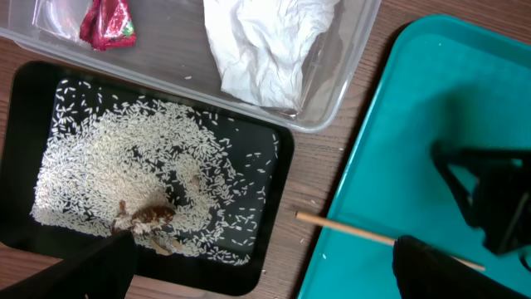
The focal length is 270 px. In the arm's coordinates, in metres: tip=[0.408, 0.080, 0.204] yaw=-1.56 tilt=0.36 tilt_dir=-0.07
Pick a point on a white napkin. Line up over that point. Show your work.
White napkin: pixel (262, 31)
Going straight down, the gripper lands at: (259, 163)
Gap right in the image: about 0.001 m
Gap up in the image: about 0.130 m
Image right, in the arm's axes = (cos(yaw), sin(yaw)) = (cos(-1.56), sin(-1.56)) = (0.011, -1.000)
Image up, in the arm's axes = (-sin(yaw), cos(yaw)) = (1.000, 0.011)
Move = gap right * image right + gap up * image up = 0.001 * (0.011, -1.000) + 0.130 * (1.000, 0.011) = (0.130, 0.000) m
Goal = tip + move = (0.408, 0.080) + (0.130, 0.000) = (0.538, 0.080) m
Distance to move = sqrt(0.130^2 + 0.000^2) = 0.130 m
Lined up already (within 0.02 m)? 0.130 >= 0.02, so no
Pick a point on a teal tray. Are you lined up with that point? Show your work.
Teal tray: pixel (452, 96)
Going straight down, the gripper lands at: (259, 163)
Gap right in the image: about 0.215 m
Gap up in the image: about 0.076 m
Image right, in the arm's axes = (cos(yaw), sin(yaw)) = (cos(-1.56), sin(-1.56)) = (0.011, -1.000)
Image up, in the arm's axes = (-sin(yaw), cos(yaw)) = (1.000, 0.011)
Move = gap right * image right + gap up * image up = 0.215 * (0.011, -1.000) + 0.076 * (1.000, 0.011) = (0.078, -0.214) m
Goal = tip + move = (0.408, 0.080) + (0.078, -0.214) = (0.486, -0.134) m
Distance to move = sqrt(0.078^2 + (-0.214)^2) = 0.228 m
Lined up (within 0.02 m)? 0.228 >= 0.02, so no
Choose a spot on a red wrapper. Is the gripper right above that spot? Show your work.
Red wrapper: pixel (108, 29)
Going straight down, the gripper lands at: (259, 163)
Gap right in the image: about -0.150 m
Gap up in the image: about 0.134 m
Image right, in the arm's axes = (cos(yaw), sin(yaw)) = (cos(-1.56), sin(-1.56)) = (0.011, -1.000)
Image up, in the arm's axes = (-sin(yaw), cos(yaw)) = (1.000, 0.011)
Move = gap right * image right + gap up * image up = -0.150 * (0.011, -1.000) + 0.134 * (1.000, 0.011) = (0.132, 0.151) m
Goal = tip + move = (0.408, 0.080) + (0.132, 0.151) = (0.540, 0.231) m
Distance to move = sqrt(0.132^2 + 0.151^2) = 0.201 m
Lined up (within 0.02 m)? 0.201 >= 0.02, so no
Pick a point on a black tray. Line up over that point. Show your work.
Black tray: pixel (52, 241)
Going straight down, the gripper lands at: (259, 163)
Gap right in the image: about -0.235 m
Gap up in the image: about -0.091 m
Image right, in the arm's axes = (cos(yaw), sin(yaw)) = (cos(-1.56), sin(-1.56)) = (0.011, -1.000)
Image up, in the arm's axes = (-sin(yaw), cos(yaw)) = (1.000, 0.011)
Move = gap right * image right + gap up * image up = -0.235 * (0.011, -1.000) + (-0.091) * (1.000, 0.011) = (-0.094, 0.234) m
Goal = tip + move = (0.408, 0.080) + (-0.094, 0.234) = (0.314, 0.314) m
Distance to move = sqrt((-0.094)^2 + 0.234^2) = 0.252 m
Lined up already (within 0.02 m)? 0.252 >= 0.02, so no
